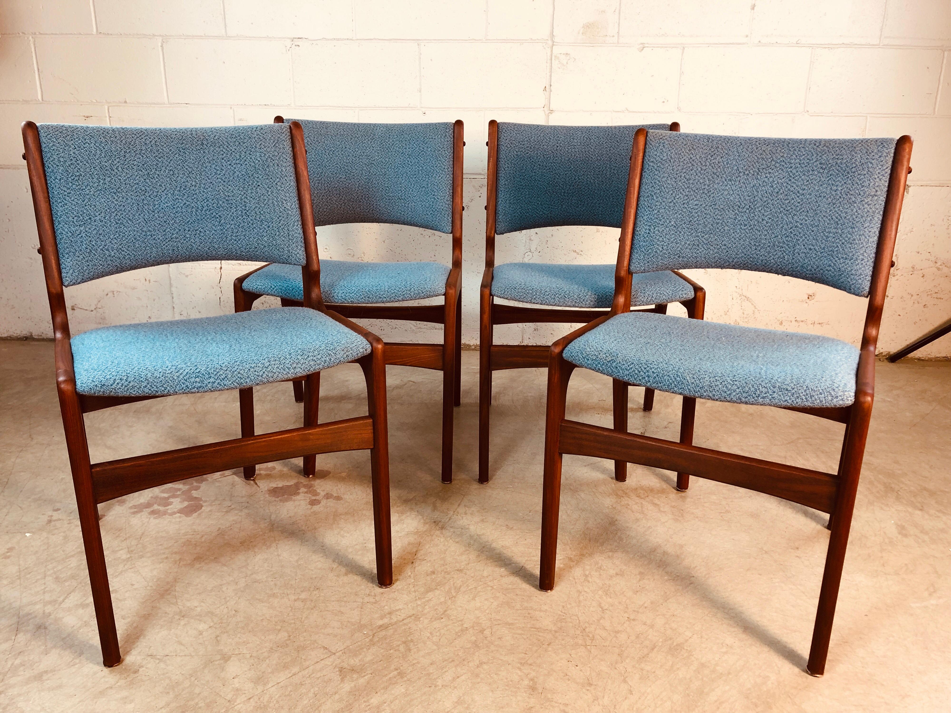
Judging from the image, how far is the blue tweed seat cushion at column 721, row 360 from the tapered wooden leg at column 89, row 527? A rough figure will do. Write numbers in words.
three feet

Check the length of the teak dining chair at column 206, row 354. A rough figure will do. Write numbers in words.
three feet

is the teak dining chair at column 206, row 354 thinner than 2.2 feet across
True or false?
true

